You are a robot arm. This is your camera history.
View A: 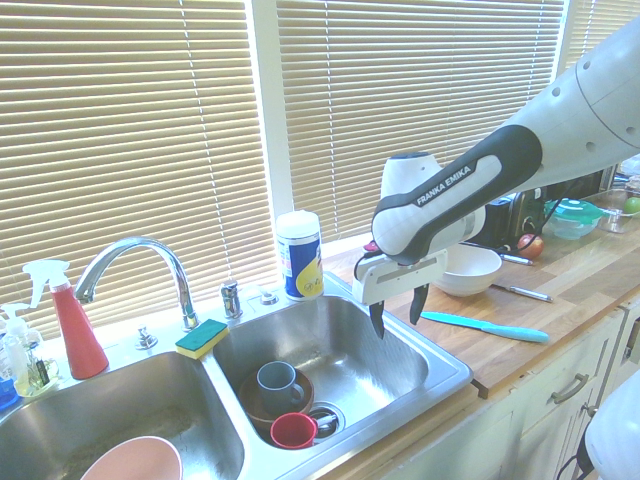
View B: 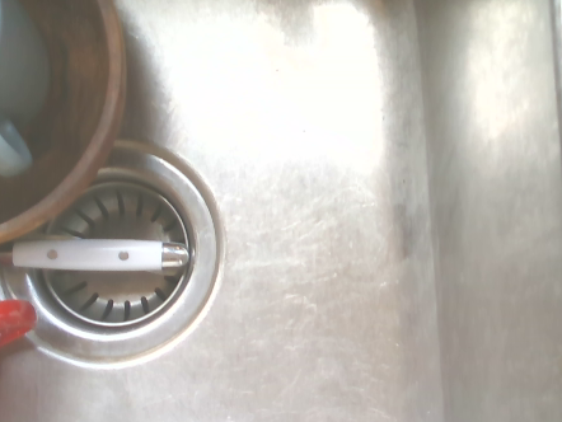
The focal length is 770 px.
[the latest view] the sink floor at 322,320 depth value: 15.9 inches.
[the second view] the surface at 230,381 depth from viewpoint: 15.9 inches.
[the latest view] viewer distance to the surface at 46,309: 16.2 inches.
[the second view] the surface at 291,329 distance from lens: 15.9 inches.
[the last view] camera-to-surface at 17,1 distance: 14.5 inches.
